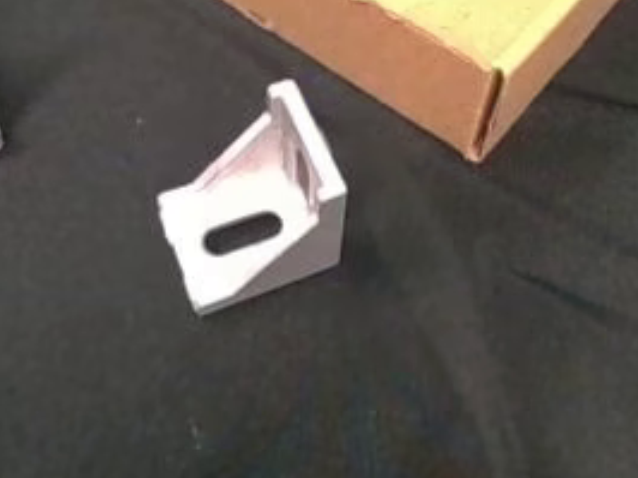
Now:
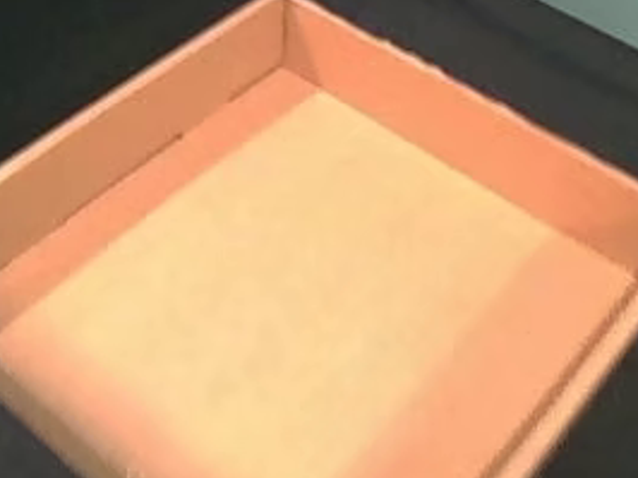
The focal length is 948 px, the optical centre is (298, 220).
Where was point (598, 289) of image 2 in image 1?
out of view
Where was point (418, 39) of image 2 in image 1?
out of view
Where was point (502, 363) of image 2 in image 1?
out of view
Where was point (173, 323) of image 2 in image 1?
out of view
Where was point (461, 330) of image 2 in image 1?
out of view
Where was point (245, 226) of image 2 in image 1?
out of view
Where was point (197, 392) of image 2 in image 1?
out of view
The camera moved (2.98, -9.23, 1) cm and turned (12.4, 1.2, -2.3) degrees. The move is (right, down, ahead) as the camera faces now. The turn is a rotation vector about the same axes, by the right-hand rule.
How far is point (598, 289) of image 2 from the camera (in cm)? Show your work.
Same point in image 1: out of view, so can't triangulate
Depth ≈ 36.3 cm
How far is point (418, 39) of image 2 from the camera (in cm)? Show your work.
Same point in image 1: out of view, so can't triangulate
Depth ≈ 45.4 cm
